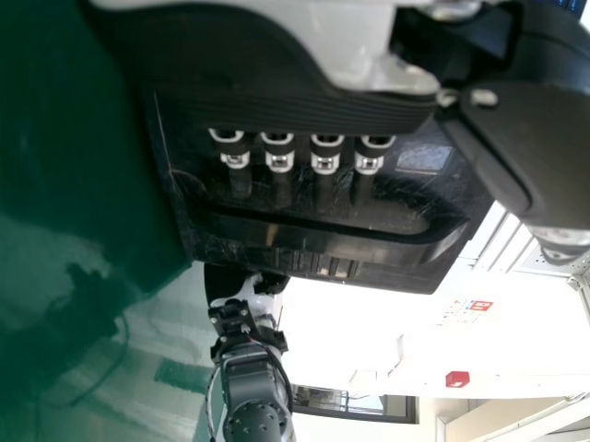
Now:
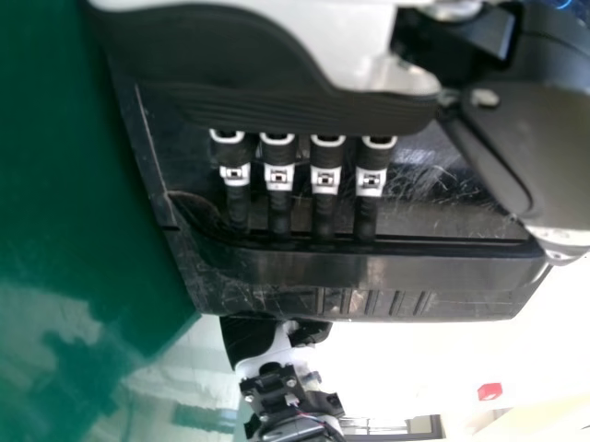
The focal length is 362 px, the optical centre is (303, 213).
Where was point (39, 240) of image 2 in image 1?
[78, 205]
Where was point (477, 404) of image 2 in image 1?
[444, 391]
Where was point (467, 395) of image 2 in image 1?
[436, 380]
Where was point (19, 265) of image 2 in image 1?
[65, 219]
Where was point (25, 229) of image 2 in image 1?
[70, 197]
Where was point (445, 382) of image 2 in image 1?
[416, 365]
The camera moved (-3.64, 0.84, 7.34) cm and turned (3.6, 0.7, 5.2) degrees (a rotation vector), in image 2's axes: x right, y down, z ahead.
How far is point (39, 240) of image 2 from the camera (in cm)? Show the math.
Match in image 1: (78, 205)
Lens distortion: too large to triangulate
Depth by eye ~ 10.9 cm
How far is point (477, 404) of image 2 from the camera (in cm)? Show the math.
Match in image 1: (444, 391)
Lens distortion: too large to triangulate
Depth by eye ~ 106.0 cm
